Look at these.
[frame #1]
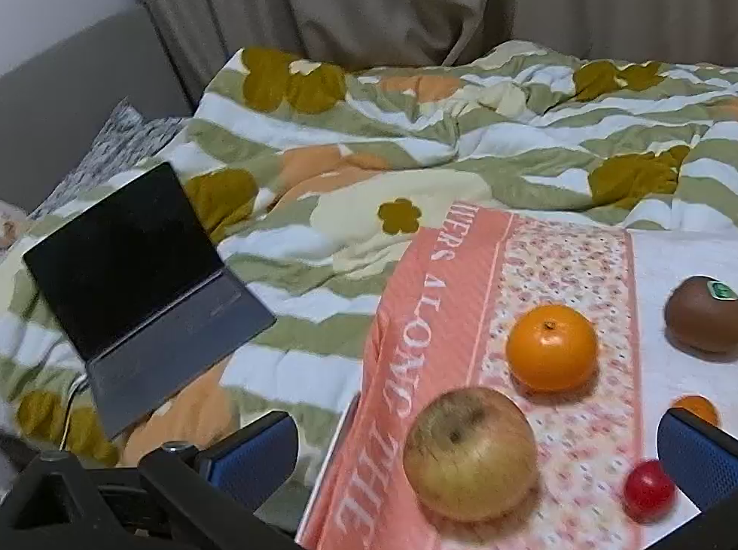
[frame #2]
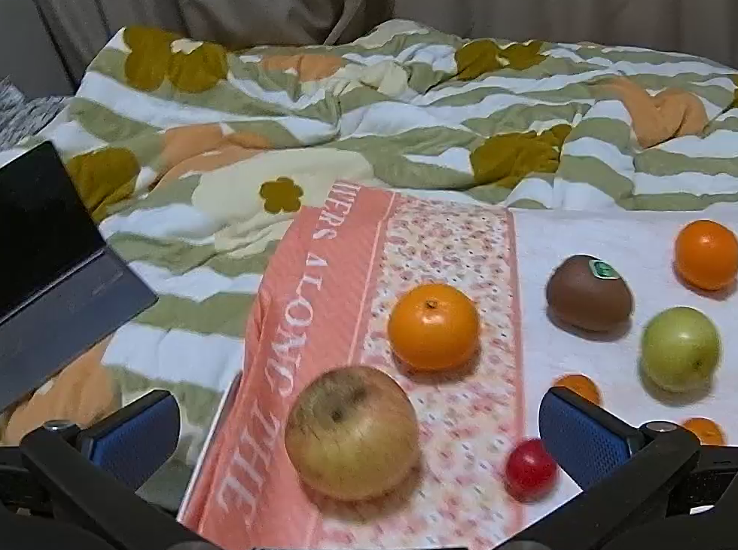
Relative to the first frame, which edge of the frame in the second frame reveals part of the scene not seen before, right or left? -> right
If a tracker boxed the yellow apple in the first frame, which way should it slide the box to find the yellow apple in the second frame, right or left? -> left
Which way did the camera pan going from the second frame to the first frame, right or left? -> left
